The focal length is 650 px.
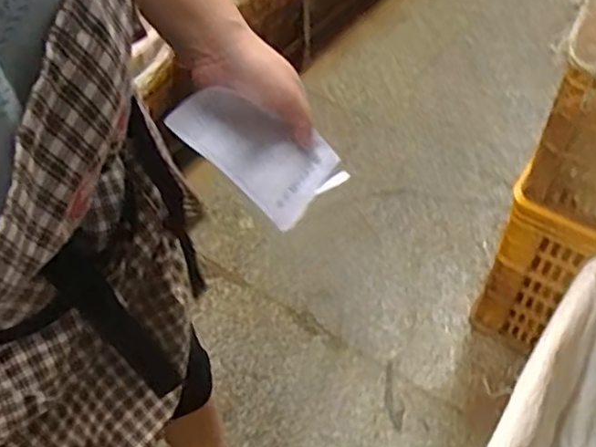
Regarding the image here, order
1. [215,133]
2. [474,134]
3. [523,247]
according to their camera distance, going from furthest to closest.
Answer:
1. [474,134]
2. [523,247]
3. [215,133]

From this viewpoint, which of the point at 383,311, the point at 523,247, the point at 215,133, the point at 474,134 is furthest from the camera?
the point at 474,134

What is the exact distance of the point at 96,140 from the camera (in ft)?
1.068

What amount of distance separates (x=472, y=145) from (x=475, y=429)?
30.88 inches

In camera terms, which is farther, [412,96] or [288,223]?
[412,96]

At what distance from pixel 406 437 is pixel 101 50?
1.072 metres

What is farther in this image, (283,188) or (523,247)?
(523,247)

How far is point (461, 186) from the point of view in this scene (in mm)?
1630

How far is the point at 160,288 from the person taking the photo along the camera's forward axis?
68.4cm

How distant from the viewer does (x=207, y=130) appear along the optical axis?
1.713 feet

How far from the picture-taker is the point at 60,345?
0.559m

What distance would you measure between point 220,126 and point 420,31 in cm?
171.2

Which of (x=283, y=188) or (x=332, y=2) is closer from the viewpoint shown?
(x=283, y=188)

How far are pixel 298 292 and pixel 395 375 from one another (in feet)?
0.914

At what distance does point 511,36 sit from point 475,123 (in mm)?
449

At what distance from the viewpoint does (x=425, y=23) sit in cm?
210.2

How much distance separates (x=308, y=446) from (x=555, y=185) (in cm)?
64.3

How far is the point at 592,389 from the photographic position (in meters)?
0.984

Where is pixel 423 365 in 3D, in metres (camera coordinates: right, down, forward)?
(0.258, 0.292, 1.329)

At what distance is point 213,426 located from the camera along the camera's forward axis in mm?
1016

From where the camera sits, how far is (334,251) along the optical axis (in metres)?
1.503

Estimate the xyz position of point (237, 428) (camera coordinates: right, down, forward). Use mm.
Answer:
(-115, 392, 1242)

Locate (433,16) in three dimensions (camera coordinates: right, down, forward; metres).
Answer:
(0.437, -0.662, 2.104)
